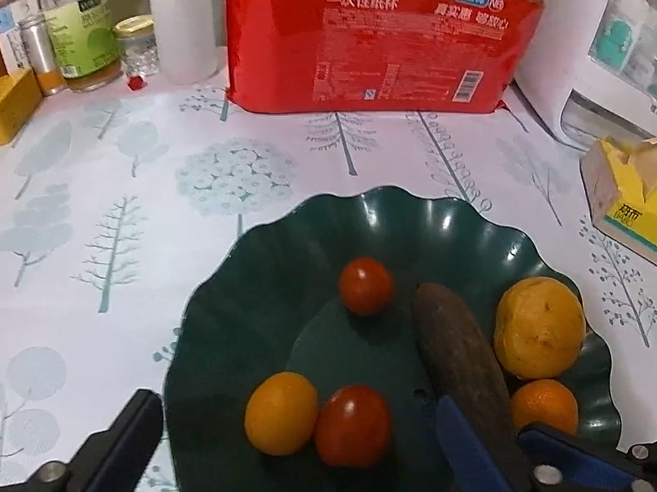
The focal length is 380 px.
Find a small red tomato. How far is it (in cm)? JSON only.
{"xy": [364, 284], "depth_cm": 18.5}
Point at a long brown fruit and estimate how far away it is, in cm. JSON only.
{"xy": [452, 351], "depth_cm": 15.7}
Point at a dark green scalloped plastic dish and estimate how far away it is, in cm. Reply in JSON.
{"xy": [427, 222], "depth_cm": 21.8}
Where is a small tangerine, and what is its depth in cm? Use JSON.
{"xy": [544, 407], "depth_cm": 14.1}
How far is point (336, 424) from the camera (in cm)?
14.4
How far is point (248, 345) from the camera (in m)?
0.180
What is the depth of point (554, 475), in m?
0.066
